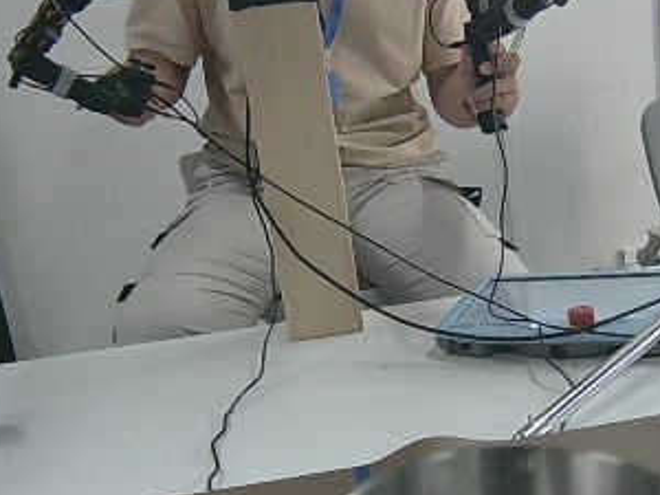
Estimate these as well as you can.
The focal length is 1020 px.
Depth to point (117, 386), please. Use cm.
I'd say 121.0 cm.
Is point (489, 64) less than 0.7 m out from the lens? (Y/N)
N
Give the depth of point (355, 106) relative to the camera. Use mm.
1687 mm, roughly.
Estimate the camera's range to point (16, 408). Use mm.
Somewhere near 1185 mm.
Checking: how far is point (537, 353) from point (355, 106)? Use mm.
About 712 mm.
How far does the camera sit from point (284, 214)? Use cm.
123.3 cm.
